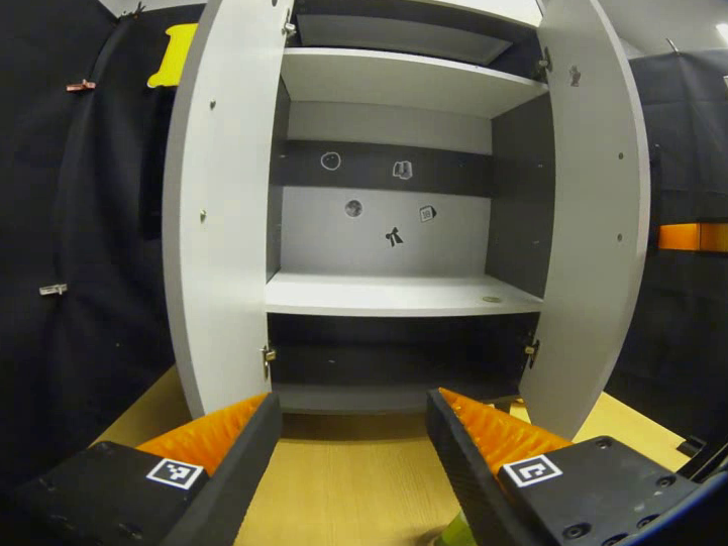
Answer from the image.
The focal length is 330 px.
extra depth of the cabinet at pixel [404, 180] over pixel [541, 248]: 17.5 cm.
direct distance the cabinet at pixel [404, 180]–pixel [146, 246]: 73.0 cm.
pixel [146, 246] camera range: 76.3 cm.
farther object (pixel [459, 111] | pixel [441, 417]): Pixel [459, 111].
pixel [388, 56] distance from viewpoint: 42.1 cm.
